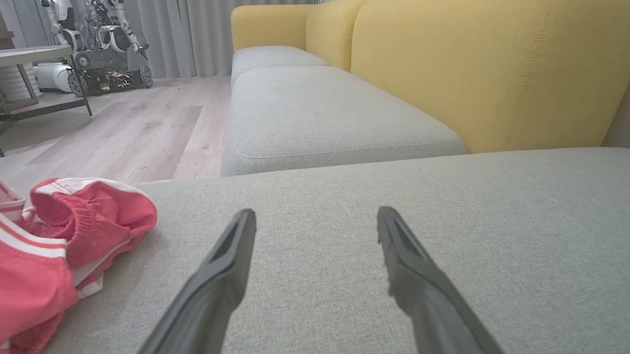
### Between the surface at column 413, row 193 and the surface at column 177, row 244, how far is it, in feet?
0.9ft

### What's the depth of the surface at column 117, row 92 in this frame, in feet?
9.3ft

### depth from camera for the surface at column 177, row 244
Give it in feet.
1.0ft

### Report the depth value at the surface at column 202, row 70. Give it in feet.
11.6ft

